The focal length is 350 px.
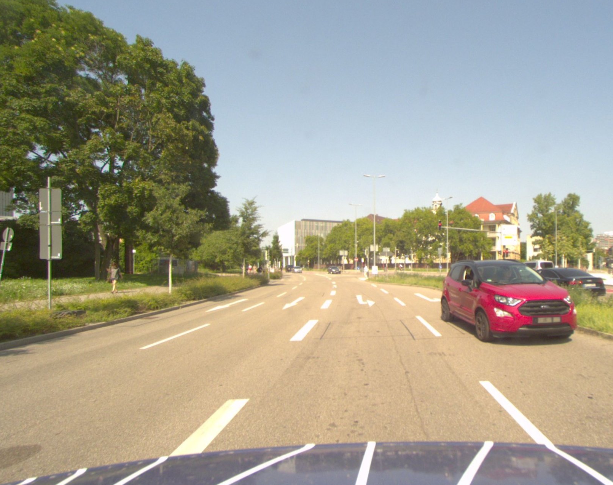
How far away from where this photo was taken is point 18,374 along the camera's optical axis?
675 cm

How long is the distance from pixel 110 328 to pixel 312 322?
232 inches

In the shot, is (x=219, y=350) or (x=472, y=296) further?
(x=219, y=350)

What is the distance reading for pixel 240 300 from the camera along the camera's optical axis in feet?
61.3

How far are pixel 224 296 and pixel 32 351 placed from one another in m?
12.0

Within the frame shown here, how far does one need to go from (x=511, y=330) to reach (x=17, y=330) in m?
10.7

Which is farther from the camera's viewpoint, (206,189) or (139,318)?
(206,189)

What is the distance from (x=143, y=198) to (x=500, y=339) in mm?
22668

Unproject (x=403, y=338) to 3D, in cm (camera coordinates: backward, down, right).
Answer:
(-747, 217, 223)

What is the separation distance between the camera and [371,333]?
322 inches

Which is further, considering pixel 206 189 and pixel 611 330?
pixel 206 189

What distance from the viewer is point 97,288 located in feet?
76.0

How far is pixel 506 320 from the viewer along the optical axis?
562 centimetres

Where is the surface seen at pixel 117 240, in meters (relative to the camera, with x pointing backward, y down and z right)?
(-33.22, 0.05, -15.44)

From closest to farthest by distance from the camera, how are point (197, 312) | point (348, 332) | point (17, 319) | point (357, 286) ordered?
point (348, 332)
point (17, 319)
point (197, 312)
point (357, 286)

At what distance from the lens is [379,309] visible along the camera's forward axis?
41.4 feet

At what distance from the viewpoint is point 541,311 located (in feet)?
18.0

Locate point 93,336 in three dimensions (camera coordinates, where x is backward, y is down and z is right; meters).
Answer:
(-10.22, 2.54, -5.44)

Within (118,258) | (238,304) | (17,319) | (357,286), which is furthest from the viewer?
(118,258)

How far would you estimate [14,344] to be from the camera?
918cm

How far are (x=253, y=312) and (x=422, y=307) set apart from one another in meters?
6.43

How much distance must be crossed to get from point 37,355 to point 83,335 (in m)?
2.15

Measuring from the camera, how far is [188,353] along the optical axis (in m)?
7.59
